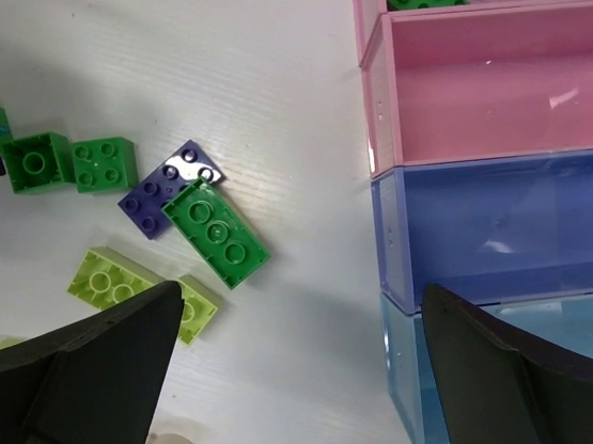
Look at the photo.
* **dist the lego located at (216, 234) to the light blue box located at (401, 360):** 13.2 cm
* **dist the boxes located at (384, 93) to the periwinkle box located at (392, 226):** 6.9 cm
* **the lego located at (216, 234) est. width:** 3.2 cm
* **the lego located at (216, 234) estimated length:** 6.3 cm
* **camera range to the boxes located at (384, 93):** 21.5 cm
